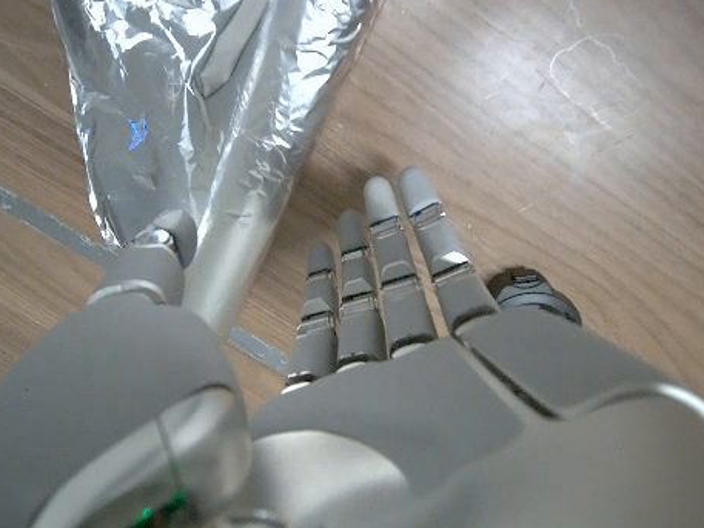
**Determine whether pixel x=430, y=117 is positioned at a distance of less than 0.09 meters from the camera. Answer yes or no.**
no

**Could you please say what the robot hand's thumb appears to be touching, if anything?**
Apparently the shiny silver foil

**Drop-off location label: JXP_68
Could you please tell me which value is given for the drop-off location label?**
The drop-off location label is JXP_68.

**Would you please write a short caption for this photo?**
Robot hand beside crinkled foil

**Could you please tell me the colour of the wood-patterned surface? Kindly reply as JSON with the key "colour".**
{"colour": "brown"}

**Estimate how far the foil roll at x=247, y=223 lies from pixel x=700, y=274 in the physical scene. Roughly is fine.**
about 0.26 meters

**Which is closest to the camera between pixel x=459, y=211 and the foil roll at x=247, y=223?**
the foil roll at x=247, y=223

